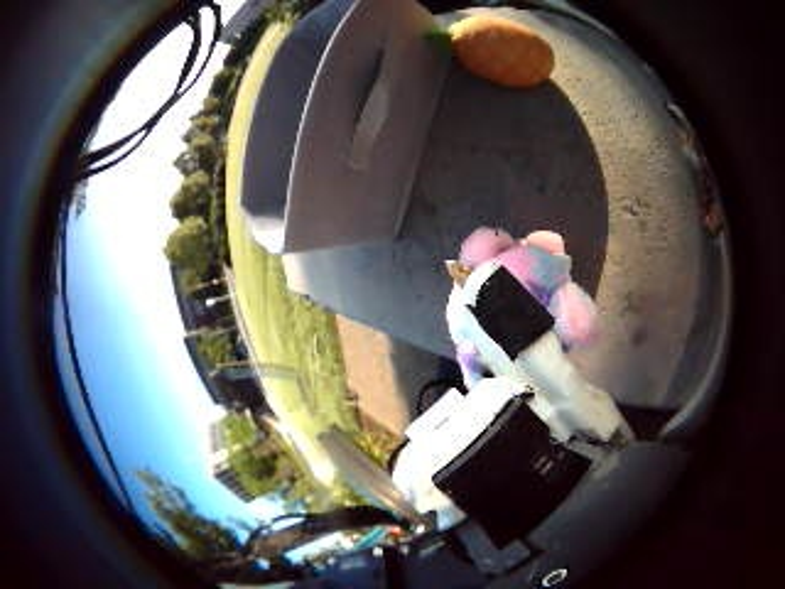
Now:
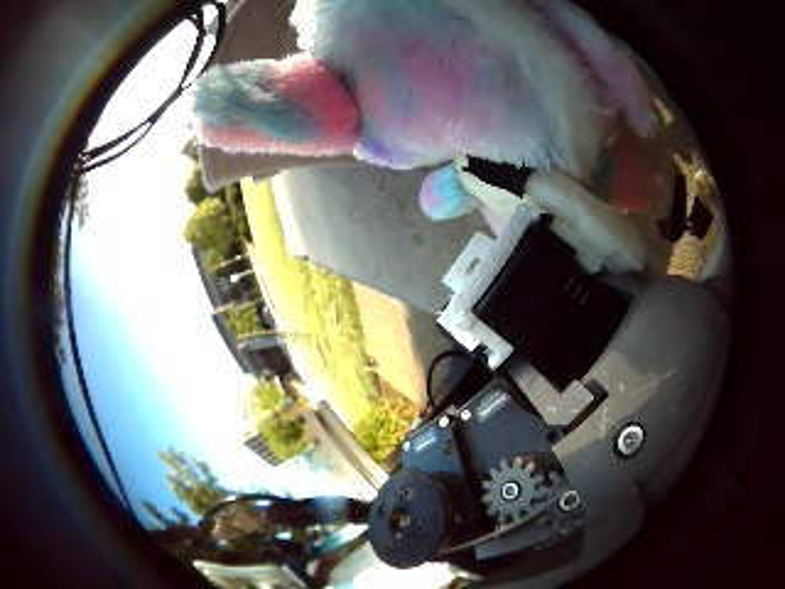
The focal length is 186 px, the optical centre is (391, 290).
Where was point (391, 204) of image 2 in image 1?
[400, 270]
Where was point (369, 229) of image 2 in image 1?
[379, 284]
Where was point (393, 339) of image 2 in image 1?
[375, 373]
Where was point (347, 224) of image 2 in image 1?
[358, 276]
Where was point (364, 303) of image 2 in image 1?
[347, 337]
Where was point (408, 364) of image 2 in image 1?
[391, 399]
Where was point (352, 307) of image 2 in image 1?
[334, 342]
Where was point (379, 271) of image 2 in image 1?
[384, 315]
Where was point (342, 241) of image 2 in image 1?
[351, 289]
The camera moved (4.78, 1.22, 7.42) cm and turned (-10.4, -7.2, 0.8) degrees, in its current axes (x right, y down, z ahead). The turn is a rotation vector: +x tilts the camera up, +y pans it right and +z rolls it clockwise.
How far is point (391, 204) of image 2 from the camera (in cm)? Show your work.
Same point in image 1: (400, 270)
Lens distortion: small
Corrected for the turn = (400, 270) rotated by (10.4, 7.2, -0.8) degrees = (424, 234)
Parallax in x = 424 - 391 = 33 px
Pixels from centre = 424 - 391 = 33 px
Depth = (focal length × move right - pixels from centre × move ahead) / parallax = (186 × 4.78 - 33 × 7.42) / 33 = (889.08 - 244.86) / 33 = 644.22 / 33 = 19.5 cm
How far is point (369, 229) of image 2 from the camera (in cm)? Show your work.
Same point in image 1: (379, 284)
Lens distortion: small
Corrected for the turn = (379, 284) rotated by (10.4, 7.2, -0.8) degrees = (402, 250)
Parallax in x = 402 - 369 = 33 px
Pixels from centre = 402 - 391 = 11 px
Depth = (focal length × move right - pixels from centre × move ahead) / parallax = (186 × 4.78 - 11 × 7.42) / 33 = (889.08 - 81.62) / 33 = 807.46 / 33 = 24.5 cm
